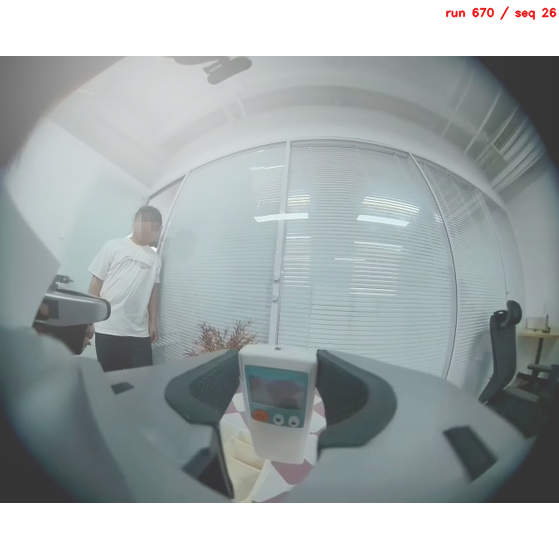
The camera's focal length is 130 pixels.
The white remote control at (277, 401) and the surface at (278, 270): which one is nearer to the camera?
the white remote control at (277, 401)

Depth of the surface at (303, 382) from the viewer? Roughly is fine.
74 millimeters

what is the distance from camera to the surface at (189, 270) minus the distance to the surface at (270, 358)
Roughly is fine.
698 millimeters

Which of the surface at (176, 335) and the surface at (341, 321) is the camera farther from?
the surface at (176, 335)

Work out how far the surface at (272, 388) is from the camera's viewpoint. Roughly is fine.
79 millimeters

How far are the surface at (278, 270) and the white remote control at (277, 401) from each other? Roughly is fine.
578 millimeters

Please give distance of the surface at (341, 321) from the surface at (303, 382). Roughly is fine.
555 millimeters

